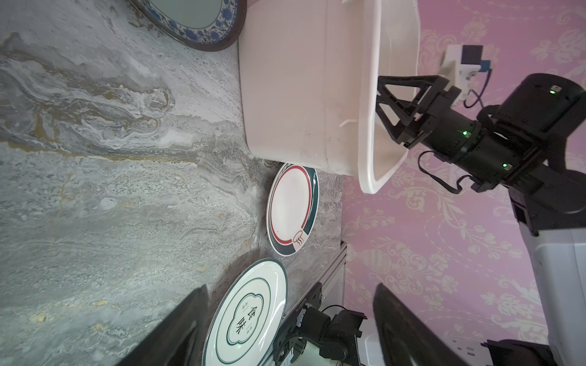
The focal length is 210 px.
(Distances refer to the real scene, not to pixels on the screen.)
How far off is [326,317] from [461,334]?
0.45 m

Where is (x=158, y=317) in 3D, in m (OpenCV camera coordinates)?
(-0.143, 0.139, 0.222)

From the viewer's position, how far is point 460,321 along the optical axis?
0.59m

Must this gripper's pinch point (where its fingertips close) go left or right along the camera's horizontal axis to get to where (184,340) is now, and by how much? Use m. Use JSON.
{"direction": "left", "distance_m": 0.038}

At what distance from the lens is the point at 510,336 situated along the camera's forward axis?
529mm

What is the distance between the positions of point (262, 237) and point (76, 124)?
26.4 centimetres

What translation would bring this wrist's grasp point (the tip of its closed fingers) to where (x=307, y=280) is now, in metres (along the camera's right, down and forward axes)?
(0.044, 0.187, 0.422)

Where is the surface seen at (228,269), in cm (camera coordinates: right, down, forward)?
(-9.0, 12.2, 29.8)

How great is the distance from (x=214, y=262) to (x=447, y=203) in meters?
0.60

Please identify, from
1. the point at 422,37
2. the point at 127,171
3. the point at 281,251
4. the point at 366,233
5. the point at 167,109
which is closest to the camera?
the point at 127,171

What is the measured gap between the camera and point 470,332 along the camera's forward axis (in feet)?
1.90

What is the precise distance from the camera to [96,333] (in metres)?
0.18

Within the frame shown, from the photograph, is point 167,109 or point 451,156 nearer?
point 167,109

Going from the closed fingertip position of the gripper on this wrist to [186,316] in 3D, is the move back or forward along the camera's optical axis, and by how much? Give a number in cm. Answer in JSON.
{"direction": "back", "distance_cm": 1.9}

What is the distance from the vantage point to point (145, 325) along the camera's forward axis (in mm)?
212

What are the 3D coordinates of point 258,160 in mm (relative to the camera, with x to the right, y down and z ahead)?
(-51, -27, 323)

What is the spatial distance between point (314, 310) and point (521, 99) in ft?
1.62

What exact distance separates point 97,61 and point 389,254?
0.76 meters

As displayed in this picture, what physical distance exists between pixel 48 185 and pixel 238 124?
18.4 centimetres

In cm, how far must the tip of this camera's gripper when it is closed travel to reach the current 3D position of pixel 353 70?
16.5

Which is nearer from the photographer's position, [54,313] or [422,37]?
[54,313]

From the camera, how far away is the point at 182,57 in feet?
0.70

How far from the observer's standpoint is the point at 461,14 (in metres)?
0.48

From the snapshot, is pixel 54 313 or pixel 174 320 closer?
pixel 174 320

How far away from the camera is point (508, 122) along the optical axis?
0.825 feet

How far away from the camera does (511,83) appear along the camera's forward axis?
1.501 ft

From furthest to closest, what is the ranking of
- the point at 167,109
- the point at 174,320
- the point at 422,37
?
the point at 422,37
the point at 167,109
the point at 174,320
